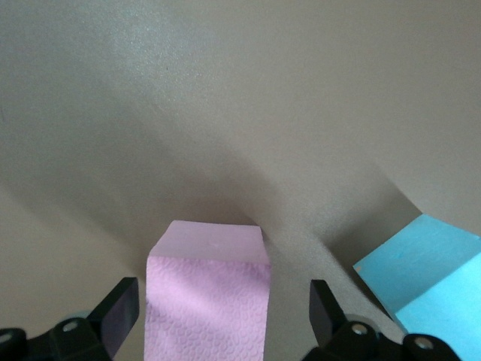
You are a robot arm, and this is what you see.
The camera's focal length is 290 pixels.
> To list the pink block located at (210, 301) after the light blue block located at (425, 267) when naming things across the image from one edge to the other, which edge, left or right, do you begin at?
right
> Asked which side of the light blue block located at (425, 267) the pink block located at (210, 301) is on, which answer would be the truth, left or right?
left
